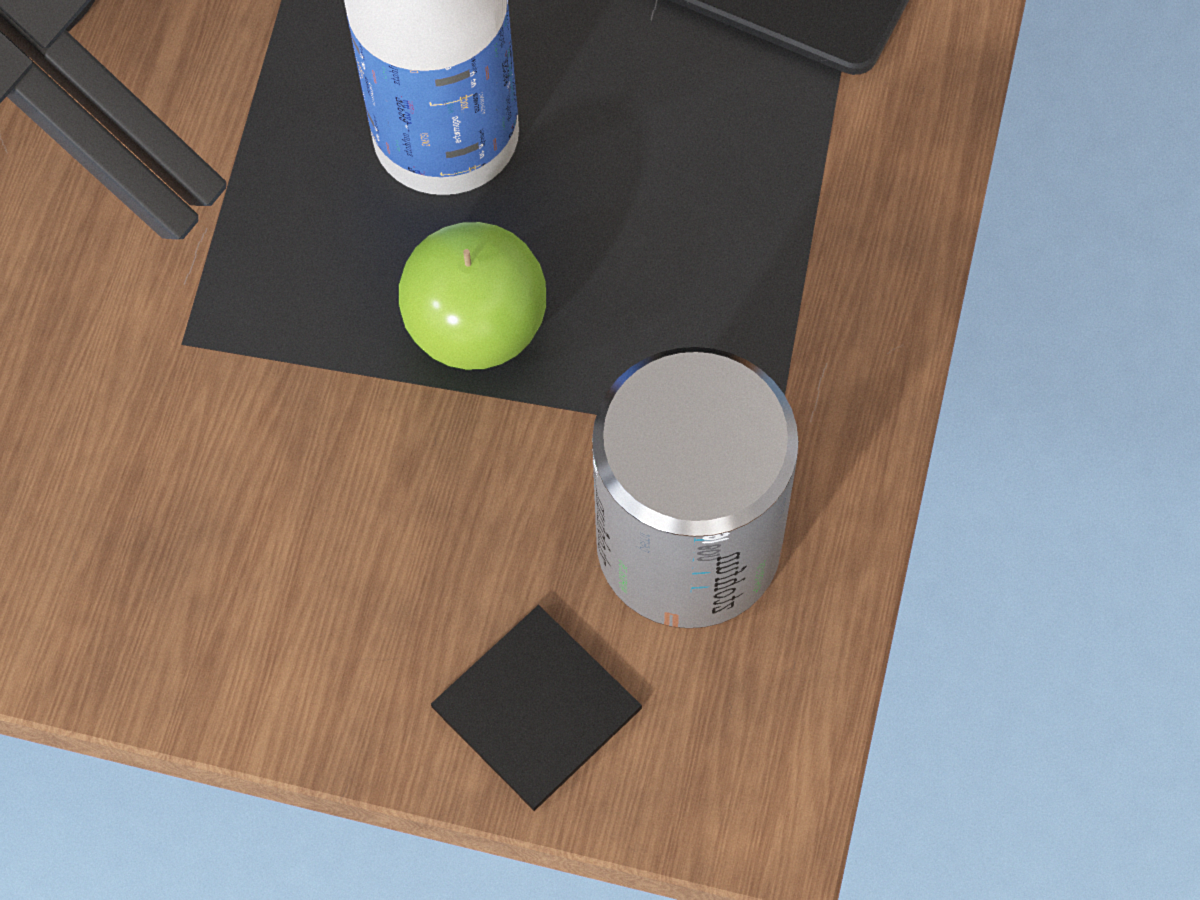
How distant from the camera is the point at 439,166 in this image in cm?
96.0

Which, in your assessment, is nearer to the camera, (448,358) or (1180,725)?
(448,358)

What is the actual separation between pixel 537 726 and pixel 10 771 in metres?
0.730

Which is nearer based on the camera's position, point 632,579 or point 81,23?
point 632,579

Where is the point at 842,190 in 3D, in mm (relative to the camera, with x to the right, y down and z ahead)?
(104, -112, 980)

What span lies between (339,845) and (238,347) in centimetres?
60.8

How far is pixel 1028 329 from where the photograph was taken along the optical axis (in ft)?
5.325

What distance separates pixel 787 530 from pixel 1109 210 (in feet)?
2.703

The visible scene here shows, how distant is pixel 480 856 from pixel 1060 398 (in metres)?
0.515

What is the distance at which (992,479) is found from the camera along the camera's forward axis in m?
1.578

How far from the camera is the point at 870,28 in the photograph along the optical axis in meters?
1.002

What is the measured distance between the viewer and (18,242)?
3.202ft

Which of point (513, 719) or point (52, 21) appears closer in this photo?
point (52, 21)

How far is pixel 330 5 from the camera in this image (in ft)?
3.349

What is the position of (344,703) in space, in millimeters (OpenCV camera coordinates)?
(-100, 99, 893)

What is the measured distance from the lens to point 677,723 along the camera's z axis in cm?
88.8

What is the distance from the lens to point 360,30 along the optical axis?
886mm
